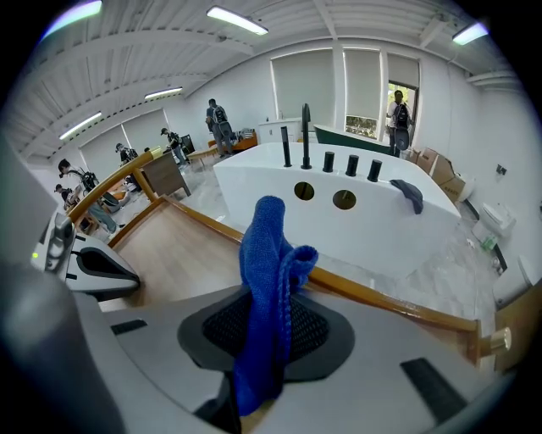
Tell me how far into the scene point (384, 251) sits, measured from the camera. Answer: 558mm
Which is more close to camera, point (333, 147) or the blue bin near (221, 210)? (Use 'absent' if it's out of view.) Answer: absent
Let me know the depth of point (228, 299). Answer: 76mm
